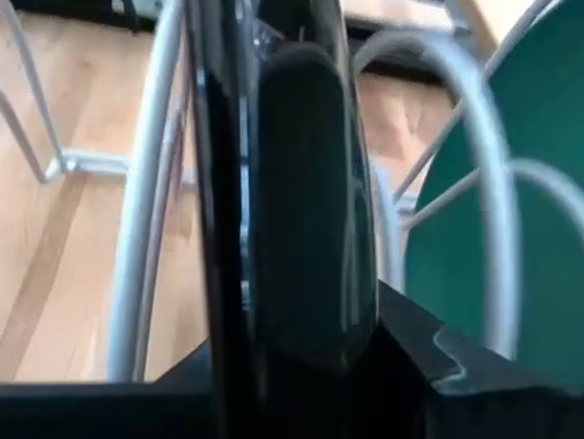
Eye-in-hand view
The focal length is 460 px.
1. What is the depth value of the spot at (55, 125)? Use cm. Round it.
about 33 cm
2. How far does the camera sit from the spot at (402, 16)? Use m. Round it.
about 0.53 m
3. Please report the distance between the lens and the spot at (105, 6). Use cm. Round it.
about 41 cm
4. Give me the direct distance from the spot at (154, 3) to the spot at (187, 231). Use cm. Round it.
about 27 cm
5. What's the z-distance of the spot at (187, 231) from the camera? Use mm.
about 289 mm
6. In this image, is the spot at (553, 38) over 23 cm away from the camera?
no
